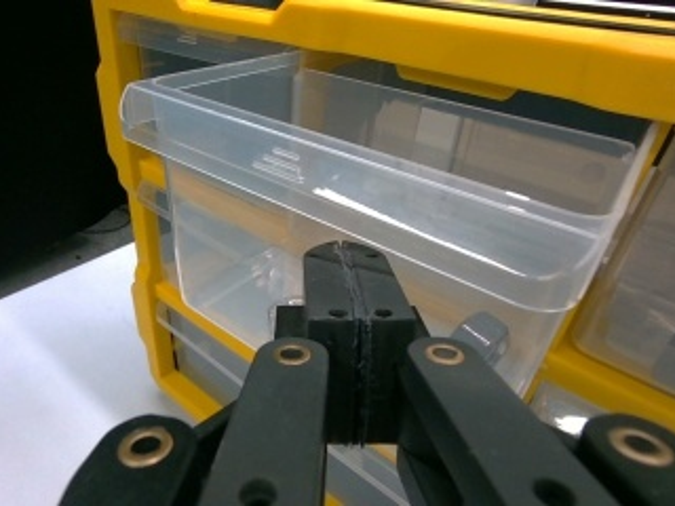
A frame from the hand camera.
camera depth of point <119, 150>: 10.7 inches
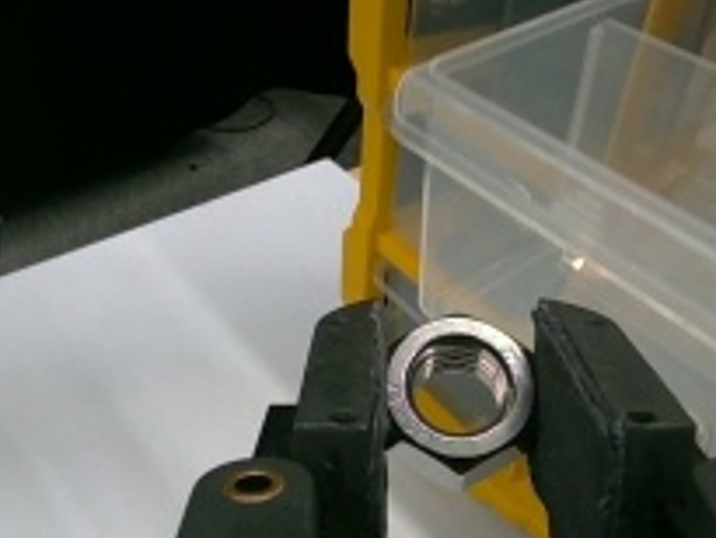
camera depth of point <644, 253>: 5.5 inches
